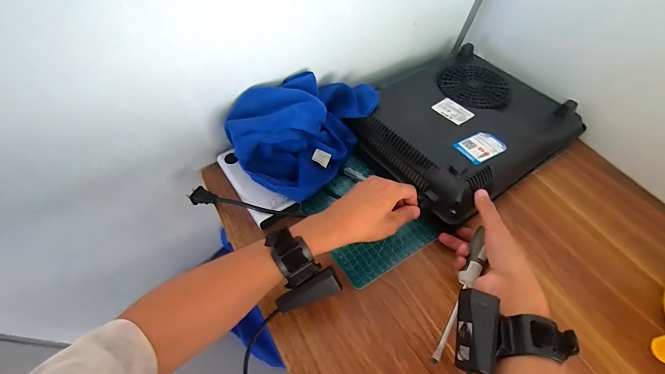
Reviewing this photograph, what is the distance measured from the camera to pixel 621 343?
404 mm

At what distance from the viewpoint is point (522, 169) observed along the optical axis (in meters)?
0.489

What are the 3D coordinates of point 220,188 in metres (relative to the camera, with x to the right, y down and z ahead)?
(-0.172, 0.002, 0.513)

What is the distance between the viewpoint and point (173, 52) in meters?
0.464

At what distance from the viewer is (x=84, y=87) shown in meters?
0.372

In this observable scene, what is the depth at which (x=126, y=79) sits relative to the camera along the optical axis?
42.3 cm

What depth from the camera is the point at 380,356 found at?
1.264ft

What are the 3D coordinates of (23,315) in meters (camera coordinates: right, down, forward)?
(-0.558, 0.233, 0.606)

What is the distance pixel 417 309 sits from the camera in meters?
0.413

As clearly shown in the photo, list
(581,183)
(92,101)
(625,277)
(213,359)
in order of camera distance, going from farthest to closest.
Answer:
(213,359) → (581,183) → (625,277) → (92,101)

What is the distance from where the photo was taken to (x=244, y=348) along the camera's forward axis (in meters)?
0.920

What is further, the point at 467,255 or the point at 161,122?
the point at 161,122

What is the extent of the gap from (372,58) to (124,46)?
397mm

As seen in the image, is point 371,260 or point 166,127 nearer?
point 371,260

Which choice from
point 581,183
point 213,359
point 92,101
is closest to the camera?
point 92,101

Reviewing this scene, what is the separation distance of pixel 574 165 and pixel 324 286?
0.478 meters

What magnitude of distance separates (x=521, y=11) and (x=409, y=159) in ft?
1.454

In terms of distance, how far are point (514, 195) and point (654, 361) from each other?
0.809ft

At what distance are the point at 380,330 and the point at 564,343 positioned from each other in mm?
186

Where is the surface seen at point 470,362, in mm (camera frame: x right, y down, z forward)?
(121, 154, 294)

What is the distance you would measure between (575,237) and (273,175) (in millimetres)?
440

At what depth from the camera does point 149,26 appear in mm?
406

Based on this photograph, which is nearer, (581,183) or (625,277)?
(625,277)
